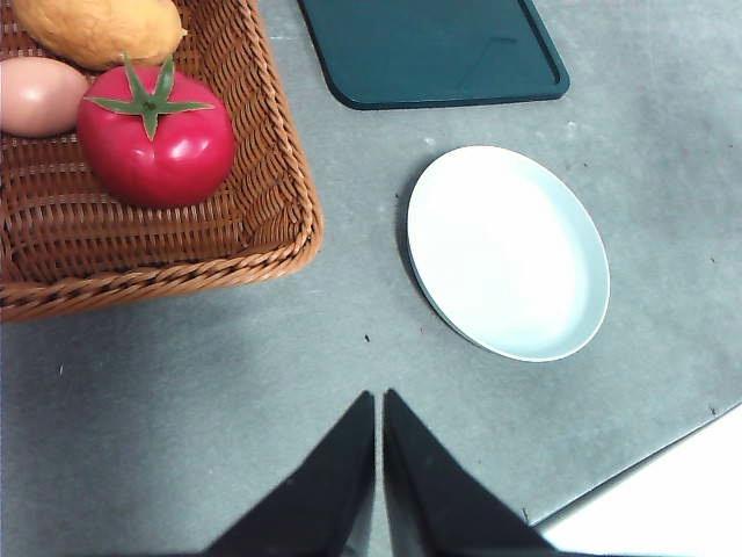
> how far left or right do the fingers have to go to be in line with the orange fruit
Report lengths in centimeters. Roughly is fine.
17 to the left
> Relative move from jaws to the red tomato? Report lengths in centimeters. Roughly is fine.
12 to the left, 4 up and 18 forward
> Do the fingers need to come up or go down in the wrist cam's view to aim at the orange fruit?
up
> How far would the fingers have to move in a straight line to touch the white plate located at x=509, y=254? Report lengths in centimeters. Roughly is fine. Number only.
34
> How far forward along the tool axis does the orange fruit sit relative to the gripper's fingertips? Report lengths in centimeters. Roughly is fine. Number only.
24
> Please say if the brown wicker basket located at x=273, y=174 is on the left or right of the tool.
left
> Teleop check — nudging the hand 60 centimeters forward, would it still be short of the brown wicker basket? Reply YES or NO.
NO
